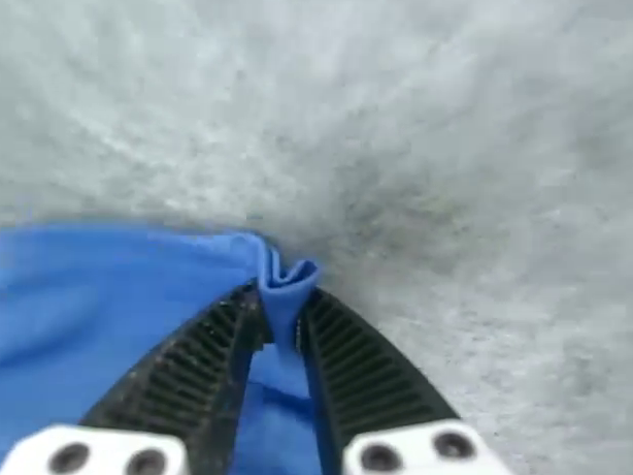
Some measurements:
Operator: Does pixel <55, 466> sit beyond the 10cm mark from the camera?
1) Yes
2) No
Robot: 2) No
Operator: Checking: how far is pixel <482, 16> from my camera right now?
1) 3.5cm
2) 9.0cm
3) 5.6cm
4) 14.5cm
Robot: 2) 9.0cm
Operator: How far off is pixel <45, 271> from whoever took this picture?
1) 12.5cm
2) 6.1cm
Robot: 1) 12.5cm
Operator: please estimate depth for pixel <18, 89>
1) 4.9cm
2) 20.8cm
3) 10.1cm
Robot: 3) 10.1cm
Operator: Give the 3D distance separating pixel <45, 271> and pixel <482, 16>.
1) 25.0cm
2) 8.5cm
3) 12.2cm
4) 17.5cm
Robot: 3) 12.2cm
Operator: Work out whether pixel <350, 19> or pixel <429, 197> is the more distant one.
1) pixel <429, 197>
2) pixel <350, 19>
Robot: 1) pixel <429, 197>
